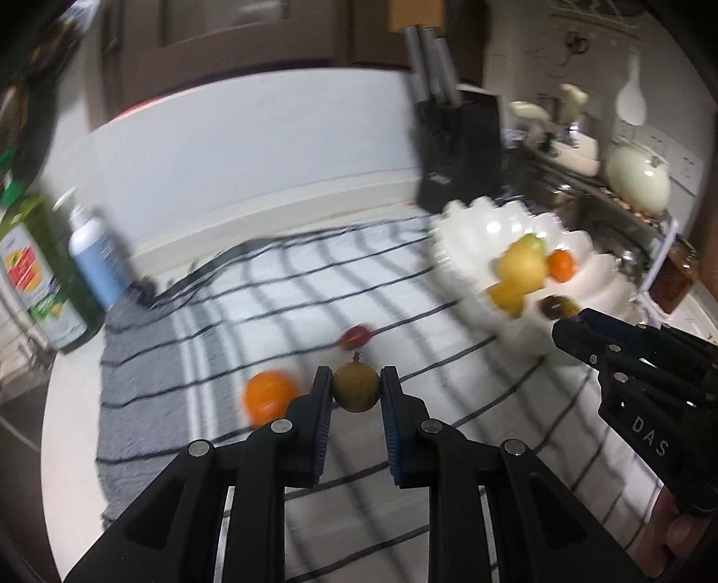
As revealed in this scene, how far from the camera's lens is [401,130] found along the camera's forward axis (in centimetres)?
41.0

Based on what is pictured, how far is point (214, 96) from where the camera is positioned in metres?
0.248

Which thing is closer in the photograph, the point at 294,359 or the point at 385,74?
the point at 294,359

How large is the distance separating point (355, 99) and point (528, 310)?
0.388 m

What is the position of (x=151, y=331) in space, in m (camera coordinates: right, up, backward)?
(-0.246, -0.032, -0.264)

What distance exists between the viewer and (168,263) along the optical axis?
348 mm

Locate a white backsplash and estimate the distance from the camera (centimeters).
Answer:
(251, 171), 35.0 centimeters

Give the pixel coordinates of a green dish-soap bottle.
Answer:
(41,278)

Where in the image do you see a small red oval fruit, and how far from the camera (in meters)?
[356,337], 0.249 meters

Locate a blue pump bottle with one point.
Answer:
(96,259)

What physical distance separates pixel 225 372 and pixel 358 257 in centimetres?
22.0

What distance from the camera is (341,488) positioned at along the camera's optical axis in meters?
0.165

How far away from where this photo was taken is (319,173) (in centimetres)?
40.5

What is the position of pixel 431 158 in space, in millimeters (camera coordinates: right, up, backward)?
(130, 250, -414)

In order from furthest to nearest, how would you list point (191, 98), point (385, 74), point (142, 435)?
1. point (385, 74)
2. point (191, 98)
3. point (142, 435)

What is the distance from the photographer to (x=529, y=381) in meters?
0.221

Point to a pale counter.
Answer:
[67,403]

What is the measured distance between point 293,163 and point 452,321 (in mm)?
319

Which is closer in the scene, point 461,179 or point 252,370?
point 252,370

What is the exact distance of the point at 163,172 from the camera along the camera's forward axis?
0.280 meters

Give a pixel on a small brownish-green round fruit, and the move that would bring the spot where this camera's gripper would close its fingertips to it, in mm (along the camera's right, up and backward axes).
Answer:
(356,388), offset (1, 0, 20)

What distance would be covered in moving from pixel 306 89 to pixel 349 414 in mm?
409

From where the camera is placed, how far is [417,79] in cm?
31.4
